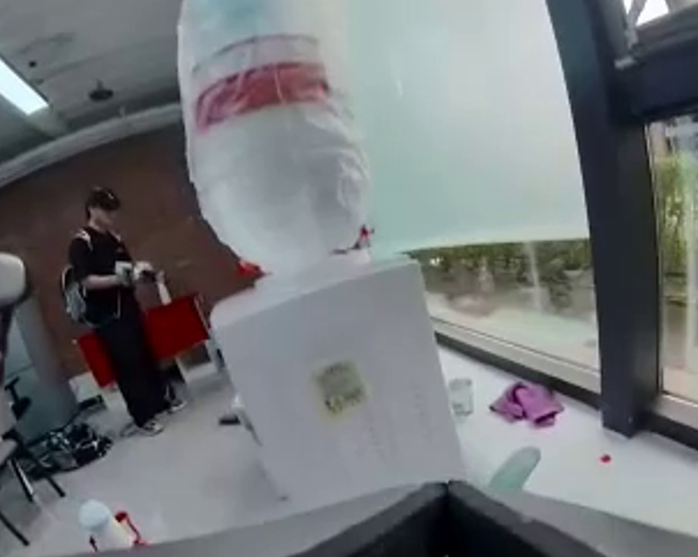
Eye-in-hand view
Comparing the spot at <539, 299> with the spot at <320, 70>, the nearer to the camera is the spot at <320, 70>.
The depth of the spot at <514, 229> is 34 inches.
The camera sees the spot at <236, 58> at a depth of 17 inches.
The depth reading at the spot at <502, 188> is 34 inches.
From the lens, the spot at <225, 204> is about 19 inches away.
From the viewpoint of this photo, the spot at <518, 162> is 30 inches away.
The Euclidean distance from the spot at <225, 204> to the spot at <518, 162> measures 26 inches.
